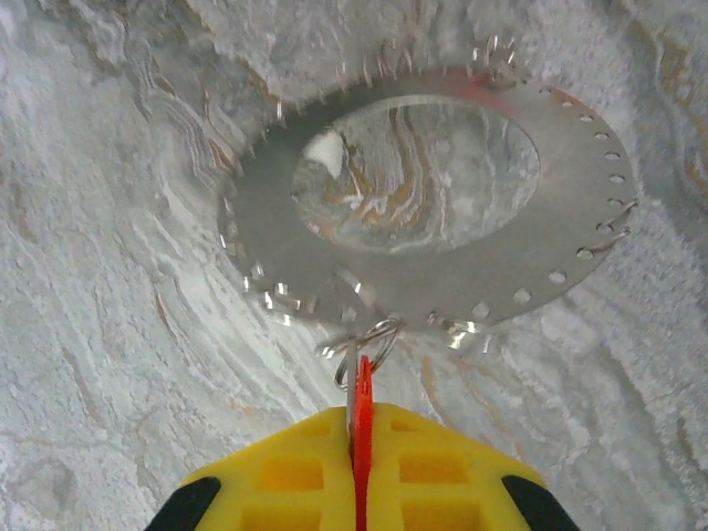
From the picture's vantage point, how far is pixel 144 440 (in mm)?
210

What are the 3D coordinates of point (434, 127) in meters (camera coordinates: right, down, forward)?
(0.036, -0.063, 0.196)

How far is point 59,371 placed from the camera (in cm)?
22.0

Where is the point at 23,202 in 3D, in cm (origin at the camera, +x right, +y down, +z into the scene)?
(-17.8, -3.4, 22.9)

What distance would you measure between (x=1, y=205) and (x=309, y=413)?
0.201m

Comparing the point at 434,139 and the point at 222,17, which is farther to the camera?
the point at 222,17

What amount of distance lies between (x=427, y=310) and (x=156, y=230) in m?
0.139

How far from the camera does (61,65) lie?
0.231 metres

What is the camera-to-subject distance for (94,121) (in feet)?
0.739

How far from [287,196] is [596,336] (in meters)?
0.150

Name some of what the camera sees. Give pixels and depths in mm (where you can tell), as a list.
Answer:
- small wire ring [372,337]
- key [364,382]: 74 mm

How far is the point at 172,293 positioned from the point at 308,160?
0.093 metres

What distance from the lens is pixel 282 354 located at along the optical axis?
20.1 centimetres

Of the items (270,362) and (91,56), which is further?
(91,56)

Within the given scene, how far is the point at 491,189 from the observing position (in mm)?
190

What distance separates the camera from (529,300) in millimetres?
179

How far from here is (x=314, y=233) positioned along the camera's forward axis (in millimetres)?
201
